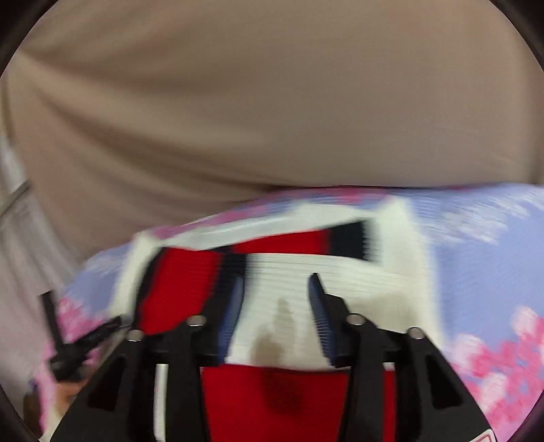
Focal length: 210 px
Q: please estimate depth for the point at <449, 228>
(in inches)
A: ~7.4 in
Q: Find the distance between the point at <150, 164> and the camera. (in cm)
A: ~26.0 cm
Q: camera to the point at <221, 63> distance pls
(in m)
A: ~0.142 m
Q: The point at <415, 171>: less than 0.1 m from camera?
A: no
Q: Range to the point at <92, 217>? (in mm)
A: ~411 mm
